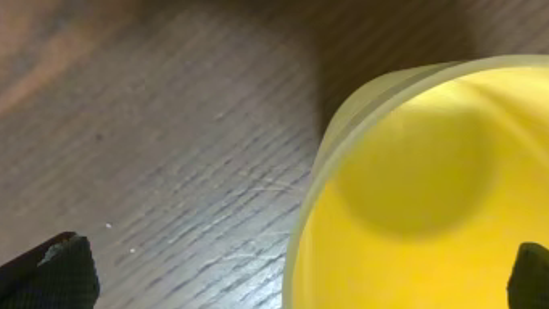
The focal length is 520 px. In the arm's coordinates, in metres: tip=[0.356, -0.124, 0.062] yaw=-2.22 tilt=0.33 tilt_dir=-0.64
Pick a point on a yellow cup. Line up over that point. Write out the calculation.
Yellow cup: at (490, 155)
Where the gripper would land: (293, 282)
Gap right in the image ≈ 0.060 m
Gap up in the image ≈ 0.009 m
Image right, in the arm's axes = (cos(yaw), sin(yaw)) = (cos(-2.22), sin(-2.22)) = (-0.605, -0.797)
Image up, in the arm's axes = (-sin(yaw), cos(yaw)) = (0.797, -0.605)
Move = gap right · image right + gap up · image up = 0.060 · (-0.605, -0.797) + 0.009 · (0.797, -0.605) = (-0.029, -0.053) m
Goal = tip + move = (0.356, -0.124) + (-0.029, -0.053) = (0.327, -0.177) m
Distance to move = √((-0.029)² + (-0.053)²) = 0.060 m
Already lined up (within 0.02 m)? 0.060 ≥ 0.02, so no
